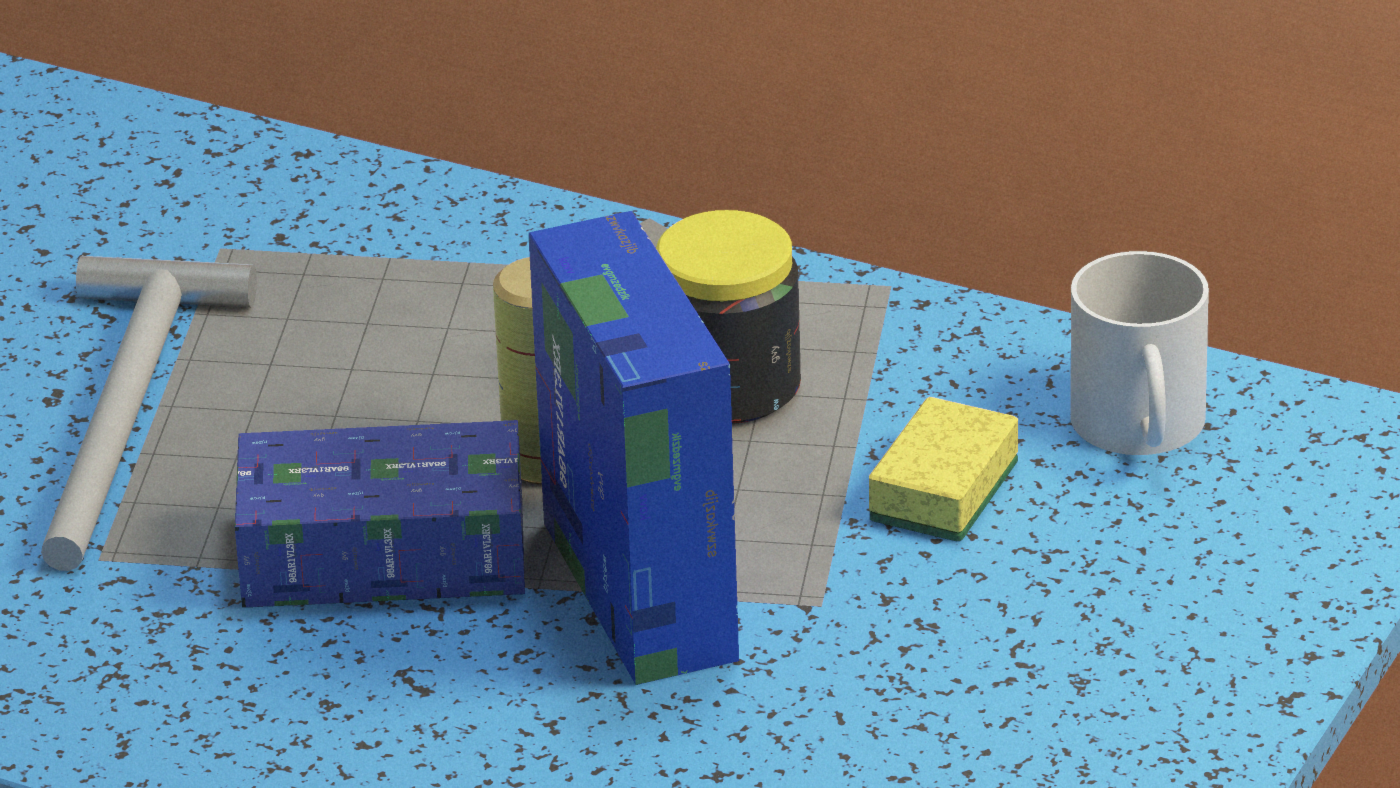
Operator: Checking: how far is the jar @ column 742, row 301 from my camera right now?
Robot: I'd say 3.54 m.
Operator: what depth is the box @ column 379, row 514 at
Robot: I'd estimate 3.42 m.
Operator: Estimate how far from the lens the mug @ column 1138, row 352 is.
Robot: It's 3.51 m away.
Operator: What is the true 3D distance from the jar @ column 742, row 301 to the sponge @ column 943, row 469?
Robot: About 0.16 m, straight-line.
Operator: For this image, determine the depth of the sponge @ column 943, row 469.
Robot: It's roughly 3.49 m from the lens.
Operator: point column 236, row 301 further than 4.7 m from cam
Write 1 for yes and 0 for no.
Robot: 0
